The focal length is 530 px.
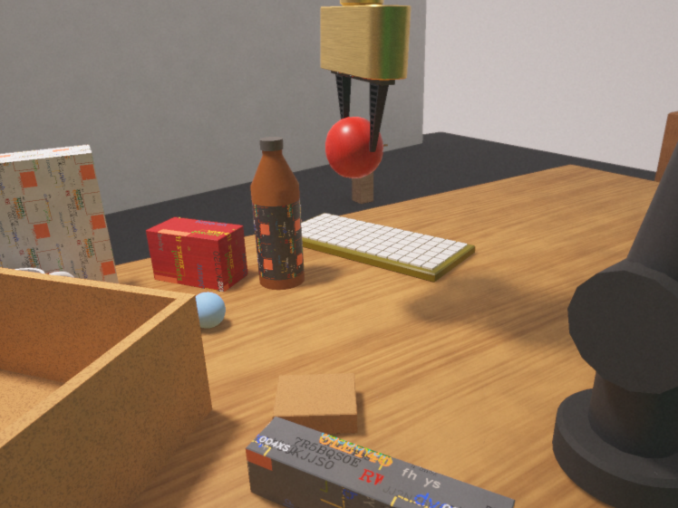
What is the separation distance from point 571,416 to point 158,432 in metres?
0.33

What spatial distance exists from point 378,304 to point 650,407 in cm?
35.8

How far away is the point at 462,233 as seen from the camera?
0.91 m

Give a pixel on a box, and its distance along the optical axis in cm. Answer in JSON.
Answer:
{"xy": [318, 401], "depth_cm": 47.2}

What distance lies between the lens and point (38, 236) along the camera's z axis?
64.3 centimetres

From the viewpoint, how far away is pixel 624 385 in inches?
14.06

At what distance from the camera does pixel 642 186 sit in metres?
1.14

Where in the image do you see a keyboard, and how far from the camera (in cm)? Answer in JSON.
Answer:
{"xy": [384, 246], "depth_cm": 82.1}

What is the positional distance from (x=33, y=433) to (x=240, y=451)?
180 mm

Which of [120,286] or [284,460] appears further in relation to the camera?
[120,286]

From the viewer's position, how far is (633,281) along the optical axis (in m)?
0.34

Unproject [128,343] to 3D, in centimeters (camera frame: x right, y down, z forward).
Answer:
(-15.2, 6.5, 38.4)

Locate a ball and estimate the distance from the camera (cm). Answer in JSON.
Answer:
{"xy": [210, 310], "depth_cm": 61.7}

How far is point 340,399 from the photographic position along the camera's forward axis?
1.552 feet

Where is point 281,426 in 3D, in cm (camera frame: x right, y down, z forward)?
(-4.4, 13.2, 41.0)

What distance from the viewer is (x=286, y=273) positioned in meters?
0.72

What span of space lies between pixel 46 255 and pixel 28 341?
155mm

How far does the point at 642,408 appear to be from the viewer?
14.53 inches

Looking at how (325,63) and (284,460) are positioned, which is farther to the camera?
(325,63)

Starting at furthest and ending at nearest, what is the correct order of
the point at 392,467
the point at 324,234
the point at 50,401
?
the point at 324,234 → the point at 392,467 → the point at 50,401
